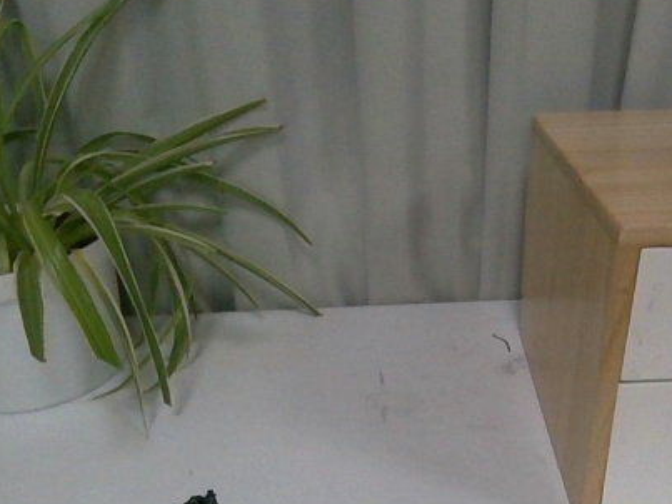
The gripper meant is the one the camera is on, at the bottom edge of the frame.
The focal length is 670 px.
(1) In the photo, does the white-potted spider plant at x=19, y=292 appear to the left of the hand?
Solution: Yes.
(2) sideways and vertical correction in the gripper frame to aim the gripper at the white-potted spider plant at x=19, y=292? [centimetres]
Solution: Left: 25.0 cm and down: 10.7 cm.
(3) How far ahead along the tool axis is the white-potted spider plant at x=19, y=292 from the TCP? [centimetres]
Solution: Approx. 29.2 cm.
